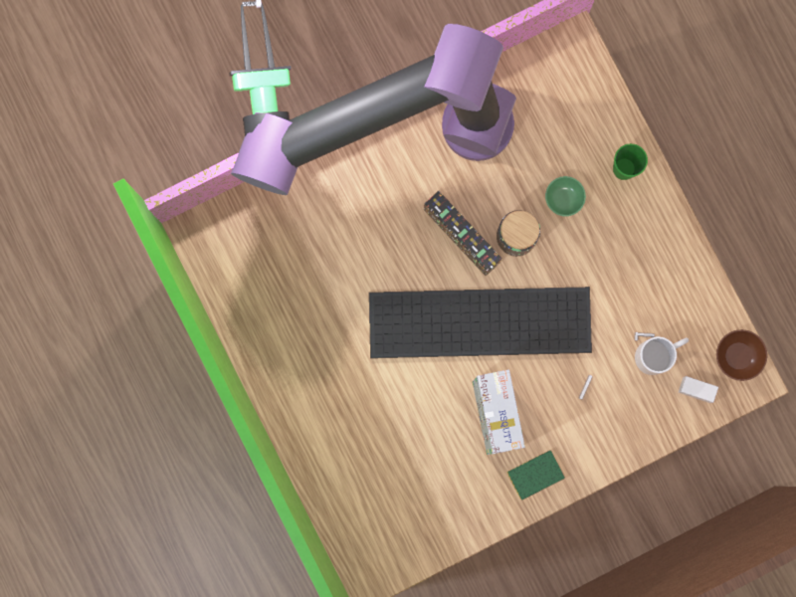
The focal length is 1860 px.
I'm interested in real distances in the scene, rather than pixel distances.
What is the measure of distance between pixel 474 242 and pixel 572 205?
0.232 meters

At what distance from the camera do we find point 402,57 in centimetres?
438.6

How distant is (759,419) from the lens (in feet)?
14.139

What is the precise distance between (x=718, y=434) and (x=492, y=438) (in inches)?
42.41

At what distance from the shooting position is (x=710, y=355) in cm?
364.1

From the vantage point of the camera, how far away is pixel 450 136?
3.569 meters

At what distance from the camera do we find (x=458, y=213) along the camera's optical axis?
357.3cm

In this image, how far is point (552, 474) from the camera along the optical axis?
3595 mm

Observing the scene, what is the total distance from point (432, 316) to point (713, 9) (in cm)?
125.2

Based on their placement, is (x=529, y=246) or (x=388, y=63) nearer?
(x=529, y=246)

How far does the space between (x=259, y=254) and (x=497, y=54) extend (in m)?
0.719

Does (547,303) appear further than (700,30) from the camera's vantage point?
No

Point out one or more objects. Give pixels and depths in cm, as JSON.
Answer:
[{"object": "bowl", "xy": [741, 355], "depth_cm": 363.7}, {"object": "keyboard", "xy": [480, 322], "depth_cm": 363.2}]

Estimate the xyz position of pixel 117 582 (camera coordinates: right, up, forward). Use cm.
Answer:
(-64.5, -65.4, 427.4)

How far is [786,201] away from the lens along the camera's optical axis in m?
4.356

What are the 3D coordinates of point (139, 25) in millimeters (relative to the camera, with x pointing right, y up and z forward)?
(-611, 646, 4393)

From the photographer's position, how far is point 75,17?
14.417ft

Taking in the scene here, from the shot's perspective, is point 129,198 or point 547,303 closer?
point 129,198
